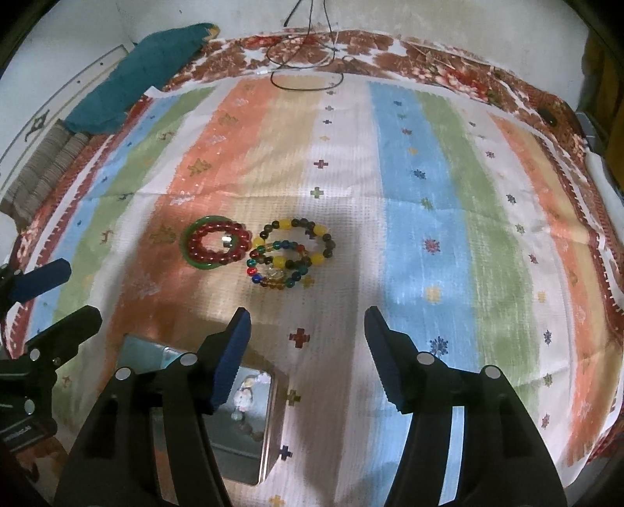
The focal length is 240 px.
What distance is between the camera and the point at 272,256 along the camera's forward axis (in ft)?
0.84

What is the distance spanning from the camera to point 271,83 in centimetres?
45.2

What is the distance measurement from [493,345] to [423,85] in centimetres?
61.5

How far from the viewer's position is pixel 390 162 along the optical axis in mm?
316

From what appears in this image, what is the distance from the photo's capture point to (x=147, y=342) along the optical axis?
15.4 centimetres

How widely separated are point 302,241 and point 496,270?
0.807ft

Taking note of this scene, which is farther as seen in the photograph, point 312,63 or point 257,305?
point 312,63

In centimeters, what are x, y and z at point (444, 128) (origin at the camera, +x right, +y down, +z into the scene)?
(26.0, -24.9, 37.0)

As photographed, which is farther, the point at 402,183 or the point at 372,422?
the point at 402,183

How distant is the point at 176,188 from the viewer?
1.007 ft

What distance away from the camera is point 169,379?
62mm

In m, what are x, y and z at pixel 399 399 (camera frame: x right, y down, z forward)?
(0.030, 0.049, 0.067)

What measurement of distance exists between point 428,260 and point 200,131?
43.7cm

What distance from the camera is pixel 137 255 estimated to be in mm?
255

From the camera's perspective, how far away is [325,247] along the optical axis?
25.8 cm

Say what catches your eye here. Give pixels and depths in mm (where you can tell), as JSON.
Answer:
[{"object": "striped patterned cloth", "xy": [429, 195], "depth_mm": 285}, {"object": "tin", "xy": [234, 449]}]

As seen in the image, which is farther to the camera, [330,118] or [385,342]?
[330,118]

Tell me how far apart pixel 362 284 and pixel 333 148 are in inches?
8.42
